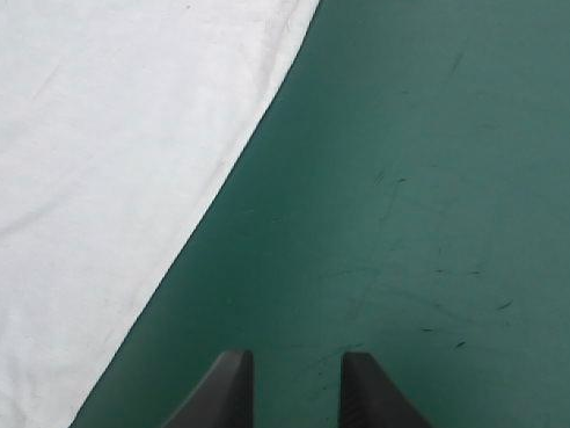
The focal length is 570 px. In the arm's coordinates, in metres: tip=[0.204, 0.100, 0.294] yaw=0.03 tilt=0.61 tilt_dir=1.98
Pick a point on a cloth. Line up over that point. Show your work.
Cloth: at (88, 117)
Where the gripper would land: (383, 374)
Offset right in the image: about -0.202 m
Offset up in the image: about 0.170 m
Image right, in the arm's axes = (cos(yaw), sin(yaw)) = (cos(0.03), sin(0.03)) = (1.000, 0.030)
Image up, in the arm's axes = (-sin(yaw), cos(yaw)) = (-0.030, 1.000)
Move = offset right * image right + offset up * image up = -0.202 * (1.000, 0.030) + 0.170 * (-0.030, 1.000) = (-0.207, 0.164) m
Goal = tip + move = (0.204, 0.100) + (-0.207, 0.164) = (-0.003, 0.264) m
Distance to move = sqrt((-0.207)^2 + 0.164^2) = 0.264 m
Lined up to begin with (within 0.02 m)? 0.264 >= 0.02, so no
